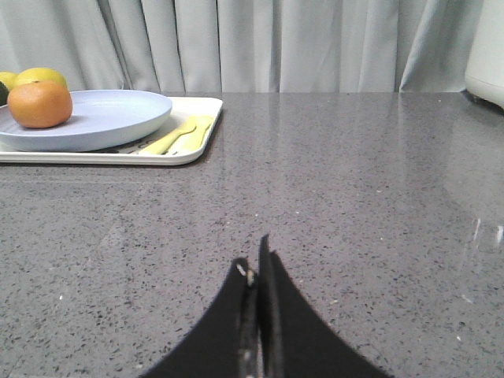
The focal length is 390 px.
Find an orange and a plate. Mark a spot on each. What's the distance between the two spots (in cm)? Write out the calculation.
Orange: pixel (39, 104), depth ≈ 48.7 cm
Plate: pixel (109, 117), depth ≈ 57.0 cm
Offset in the image plane ≈ 5.6 cm
Depth offset = 57.0 - 48.7 = 8.3 cm
Distance = √(offset in the image plane² + depth offset²) = √(5.6² + 8.3²) = 10.0 cm
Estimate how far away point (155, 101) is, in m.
0.57
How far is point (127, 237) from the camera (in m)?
0.29
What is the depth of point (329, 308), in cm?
22.7
